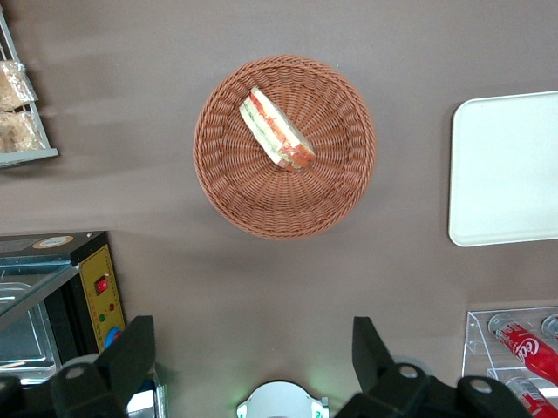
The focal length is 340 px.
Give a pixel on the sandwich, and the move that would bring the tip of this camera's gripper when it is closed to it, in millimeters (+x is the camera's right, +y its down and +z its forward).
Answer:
[277, 130], offset (7, -171, 318)

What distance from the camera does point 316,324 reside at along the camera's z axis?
0.691 m

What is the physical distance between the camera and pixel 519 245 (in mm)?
640

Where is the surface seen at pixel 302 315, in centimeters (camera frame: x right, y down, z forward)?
(4.4, 20.7, 68.6)

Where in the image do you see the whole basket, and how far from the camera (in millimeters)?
(227,187), 592 millimeters

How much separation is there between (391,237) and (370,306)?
0.150 m

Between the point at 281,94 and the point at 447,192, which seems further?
the point at 447,192

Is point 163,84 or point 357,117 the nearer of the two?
point 357,117

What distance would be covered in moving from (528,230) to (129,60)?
776 millimetres

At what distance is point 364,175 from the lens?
549 millimetres

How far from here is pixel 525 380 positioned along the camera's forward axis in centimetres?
69.7

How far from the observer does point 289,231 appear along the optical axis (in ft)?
1.925

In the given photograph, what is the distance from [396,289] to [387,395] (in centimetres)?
61.8

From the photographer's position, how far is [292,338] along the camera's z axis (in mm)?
701

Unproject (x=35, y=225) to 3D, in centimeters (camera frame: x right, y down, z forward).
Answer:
(-46.9, 2.2, 64.0)

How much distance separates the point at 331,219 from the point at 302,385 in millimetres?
401

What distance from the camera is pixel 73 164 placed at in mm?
608

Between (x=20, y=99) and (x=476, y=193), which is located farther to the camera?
(x=476, y=193)

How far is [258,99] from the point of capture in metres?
0.525
